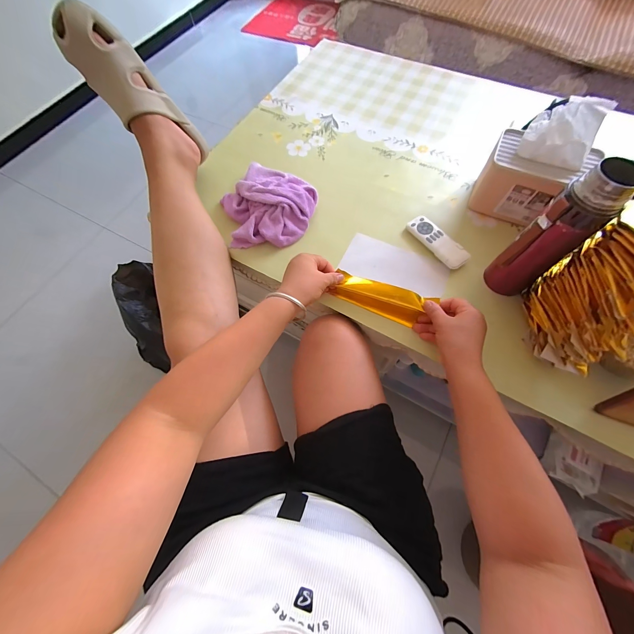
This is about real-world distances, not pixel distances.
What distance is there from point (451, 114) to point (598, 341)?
2.060ft

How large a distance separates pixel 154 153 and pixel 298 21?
7.941ft

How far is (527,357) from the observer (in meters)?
0.432

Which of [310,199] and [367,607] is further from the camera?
[310,199]

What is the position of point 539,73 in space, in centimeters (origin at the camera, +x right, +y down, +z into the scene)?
(75.8, -82.9, 93.3)

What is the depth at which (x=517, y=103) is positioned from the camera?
0.675 m

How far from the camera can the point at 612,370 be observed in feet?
1.302

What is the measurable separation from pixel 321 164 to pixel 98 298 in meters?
1.145

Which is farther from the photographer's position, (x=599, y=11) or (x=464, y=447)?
(x=599, y=11)

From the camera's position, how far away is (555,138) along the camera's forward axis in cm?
42.6

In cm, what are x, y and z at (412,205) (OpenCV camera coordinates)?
(19.6, -22.9, 56.1)

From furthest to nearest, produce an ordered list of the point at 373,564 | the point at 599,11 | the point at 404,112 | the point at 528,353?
the point at 599,11
the point at 404,112
the point at 528,353
the point at 373,564

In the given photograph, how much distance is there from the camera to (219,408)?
333 mm

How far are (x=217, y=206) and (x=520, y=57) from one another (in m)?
1.161

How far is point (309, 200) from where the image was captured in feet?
1.766

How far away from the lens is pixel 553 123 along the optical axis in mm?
433

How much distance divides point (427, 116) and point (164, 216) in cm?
65.5

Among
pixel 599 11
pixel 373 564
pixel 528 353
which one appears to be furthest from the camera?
pixel 599 11

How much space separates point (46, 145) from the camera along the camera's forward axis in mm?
1506

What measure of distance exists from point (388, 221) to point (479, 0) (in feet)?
3.641

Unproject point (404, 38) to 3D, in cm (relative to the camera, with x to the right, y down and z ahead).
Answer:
(33.6, -107.6, 105.7)

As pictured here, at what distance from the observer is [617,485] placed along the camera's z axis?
1.991 ft

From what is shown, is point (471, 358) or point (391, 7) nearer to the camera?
point (471, 358)
